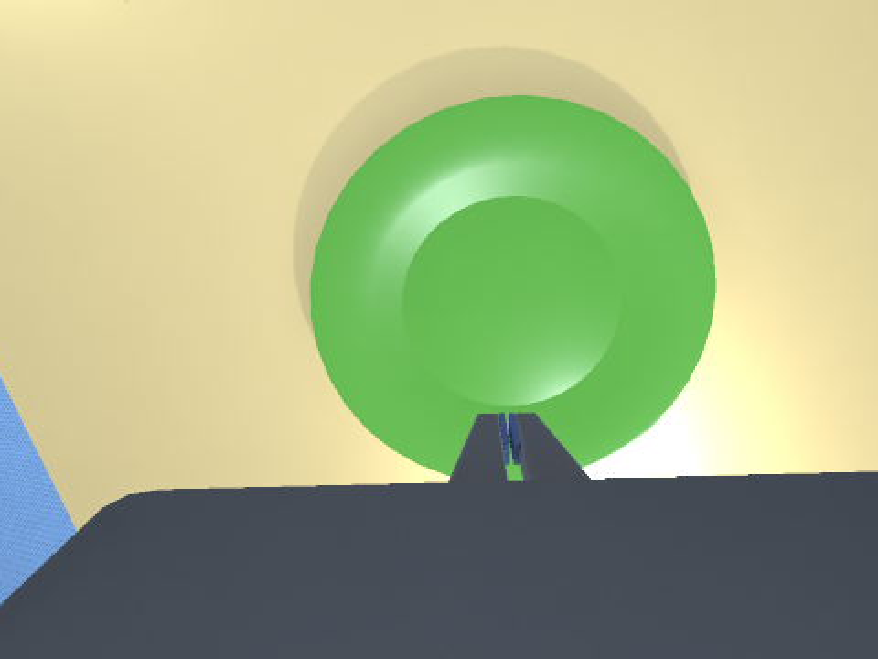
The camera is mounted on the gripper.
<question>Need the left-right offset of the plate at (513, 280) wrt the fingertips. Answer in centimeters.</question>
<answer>right by 2.1 cm</answer>
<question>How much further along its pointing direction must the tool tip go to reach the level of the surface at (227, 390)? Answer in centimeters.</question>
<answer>about 20.6 cm</answer>
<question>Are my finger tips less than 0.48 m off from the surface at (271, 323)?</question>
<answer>yes</answer>
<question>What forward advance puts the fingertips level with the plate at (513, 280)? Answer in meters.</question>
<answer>about 0.198 m</answer>
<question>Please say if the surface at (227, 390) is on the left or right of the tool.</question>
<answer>left</answer>
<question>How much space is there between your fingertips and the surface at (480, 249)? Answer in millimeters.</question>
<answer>about 199 mm</answer>
